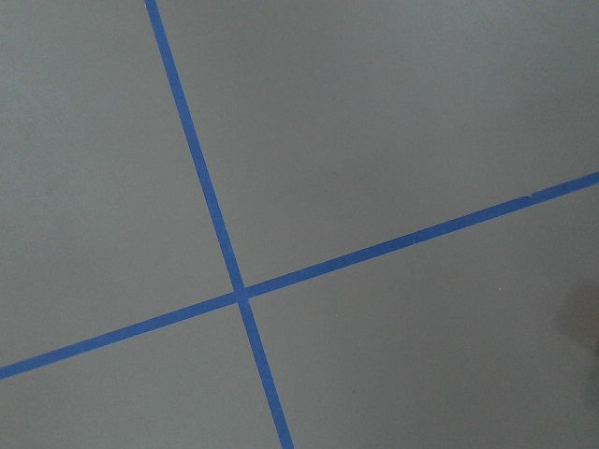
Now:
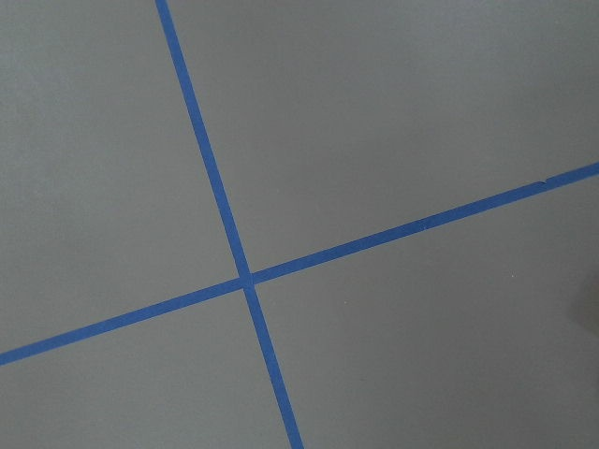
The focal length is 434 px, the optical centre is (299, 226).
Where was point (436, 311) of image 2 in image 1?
[426, 323]
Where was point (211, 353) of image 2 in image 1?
[206, 366]
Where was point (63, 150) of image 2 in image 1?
[62, 168]
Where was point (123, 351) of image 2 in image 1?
[120, 364]
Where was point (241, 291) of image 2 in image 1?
[236, 305]
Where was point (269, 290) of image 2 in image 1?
[262, 304]
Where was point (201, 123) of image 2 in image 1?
[196, 142]
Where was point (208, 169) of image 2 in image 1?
[203, 186]
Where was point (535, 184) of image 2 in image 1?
[521, 199]
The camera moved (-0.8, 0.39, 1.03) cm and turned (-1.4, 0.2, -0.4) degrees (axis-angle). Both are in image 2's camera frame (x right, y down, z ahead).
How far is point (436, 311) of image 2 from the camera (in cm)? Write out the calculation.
Same point in image 1: (426, 323)
Lens distortion: small
Without the rotation = (426, 323) rotated by (1.4, -0.2, 0.4) degrees = (423, 313)
Shift in x = 423 - 436 = -13 px
Pixels from centre = 423 - 299 = 124 px
Depth = (focal length * move right - pixels from centre * move ahead) / shift = (434 * (-0.8) - 124 * 1.03) / (-13) = (-347.2 - 127.72) / (-13) = -474.92 / (-13) = 36.5 cm
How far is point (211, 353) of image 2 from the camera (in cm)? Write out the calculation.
Same point in image 1: (206, 366)
Lens distortion: small
Without the rotation = (206, 366) rotated by (1.4, -0.2, 0.4) degrees = (204, 354)
Shift in x = 204 - 211 = -7 px, too small to triangulate
Depth ≈ 37.7 cm
